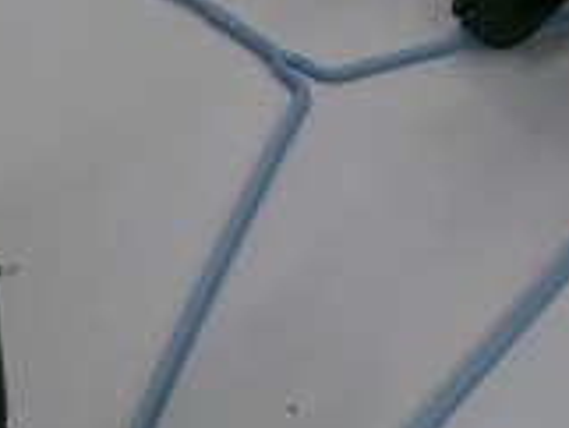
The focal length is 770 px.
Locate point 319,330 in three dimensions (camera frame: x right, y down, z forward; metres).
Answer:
(0.009, 0.031, 0.205)

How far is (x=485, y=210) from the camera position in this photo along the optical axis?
235mm

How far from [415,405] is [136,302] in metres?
0.078

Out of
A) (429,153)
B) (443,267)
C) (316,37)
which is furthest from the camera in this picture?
(316,37)

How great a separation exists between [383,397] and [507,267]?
5.7 centimetres

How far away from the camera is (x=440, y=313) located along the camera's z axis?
21.2 centimetres

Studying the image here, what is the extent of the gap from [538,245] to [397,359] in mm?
59

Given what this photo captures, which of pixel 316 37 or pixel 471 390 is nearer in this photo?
pixel 471 390

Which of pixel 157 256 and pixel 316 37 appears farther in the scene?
pixel 316 37

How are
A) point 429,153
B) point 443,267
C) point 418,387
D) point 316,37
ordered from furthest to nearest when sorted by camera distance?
point 316,37 → point 429,153 → point 443,267 → point 418,387

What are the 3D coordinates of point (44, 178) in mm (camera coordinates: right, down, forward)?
(-72, -11, 228)

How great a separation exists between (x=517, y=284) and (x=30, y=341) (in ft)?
0.442

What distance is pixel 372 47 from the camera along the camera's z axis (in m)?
0.275

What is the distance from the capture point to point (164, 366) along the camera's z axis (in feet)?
0.636

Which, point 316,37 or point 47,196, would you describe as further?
point 316,37

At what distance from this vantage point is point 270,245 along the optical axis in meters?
0.220

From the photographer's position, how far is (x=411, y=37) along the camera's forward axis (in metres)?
0.281

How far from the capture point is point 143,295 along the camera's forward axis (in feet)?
0.678

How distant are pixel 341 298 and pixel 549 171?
0.085 metres

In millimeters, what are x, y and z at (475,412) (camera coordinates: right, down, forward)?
(48, 50, 195)

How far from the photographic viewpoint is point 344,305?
21.0cm

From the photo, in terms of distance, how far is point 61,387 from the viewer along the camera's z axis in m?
0.189
